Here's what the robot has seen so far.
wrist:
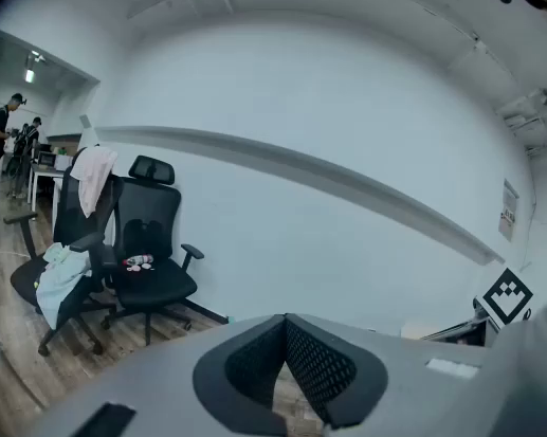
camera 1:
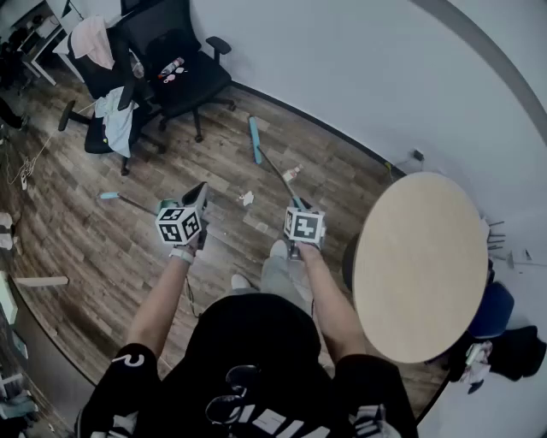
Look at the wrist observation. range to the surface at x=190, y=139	124.5cm
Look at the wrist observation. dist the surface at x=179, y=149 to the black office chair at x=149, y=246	83.7cm
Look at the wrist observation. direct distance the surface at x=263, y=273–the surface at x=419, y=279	127.4cm
